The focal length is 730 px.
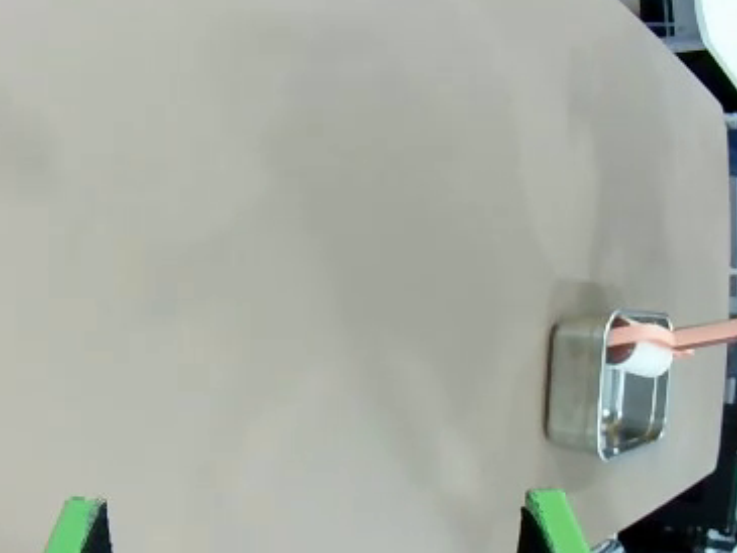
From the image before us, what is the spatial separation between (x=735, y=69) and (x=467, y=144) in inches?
40.75

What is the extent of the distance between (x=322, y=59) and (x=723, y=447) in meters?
1.817

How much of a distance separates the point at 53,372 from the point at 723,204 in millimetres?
1087

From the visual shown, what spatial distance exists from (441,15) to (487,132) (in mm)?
95

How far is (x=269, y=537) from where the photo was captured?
0.377m

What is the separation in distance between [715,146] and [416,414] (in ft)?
2.768

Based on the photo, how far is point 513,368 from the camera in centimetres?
56.9

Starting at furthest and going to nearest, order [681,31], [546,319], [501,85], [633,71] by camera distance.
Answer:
[681,31]
[633,71]
[546,319]
[501,85]

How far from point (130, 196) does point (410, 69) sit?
0.227 metres

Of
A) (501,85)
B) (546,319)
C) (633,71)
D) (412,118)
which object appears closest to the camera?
(412,118)

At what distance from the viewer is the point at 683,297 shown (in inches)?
35.92

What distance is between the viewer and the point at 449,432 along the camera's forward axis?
50.1 cm

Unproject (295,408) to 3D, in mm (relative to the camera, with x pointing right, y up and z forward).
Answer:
(-39, -72, 392)

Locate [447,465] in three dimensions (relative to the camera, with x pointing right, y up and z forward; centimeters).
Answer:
(5.6, -13.2, 50.1)

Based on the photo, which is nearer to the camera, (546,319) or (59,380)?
(59,380)

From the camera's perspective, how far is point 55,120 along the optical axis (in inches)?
11.29

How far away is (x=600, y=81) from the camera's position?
2.329 feet

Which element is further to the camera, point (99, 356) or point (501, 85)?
point (501, 85)

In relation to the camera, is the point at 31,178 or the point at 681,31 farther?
the point at 681,31

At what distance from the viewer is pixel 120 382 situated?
0.311 meters

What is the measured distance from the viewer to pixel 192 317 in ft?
1.121

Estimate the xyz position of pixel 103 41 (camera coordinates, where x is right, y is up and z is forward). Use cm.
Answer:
(-11.7, 10.7, 30.3)

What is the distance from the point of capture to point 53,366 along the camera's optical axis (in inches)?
11.28
